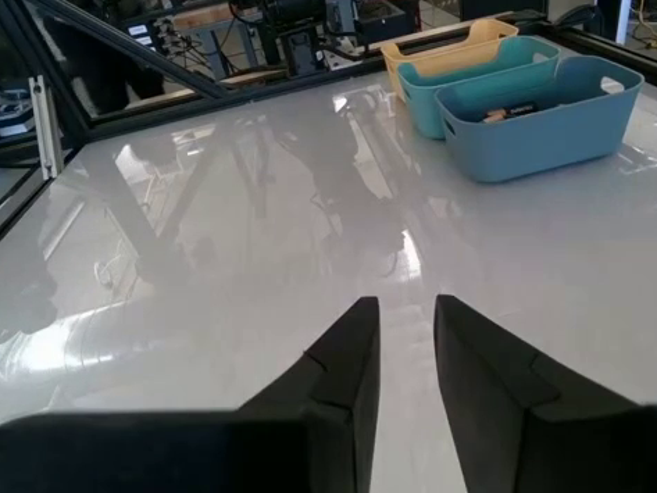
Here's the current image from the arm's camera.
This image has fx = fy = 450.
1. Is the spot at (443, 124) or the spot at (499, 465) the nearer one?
The spot at (499, 465).
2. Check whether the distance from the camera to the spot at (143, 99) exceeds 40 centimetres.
Yes.
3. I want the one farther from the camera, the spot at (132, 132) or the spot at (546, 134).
The spot at (132, 132).
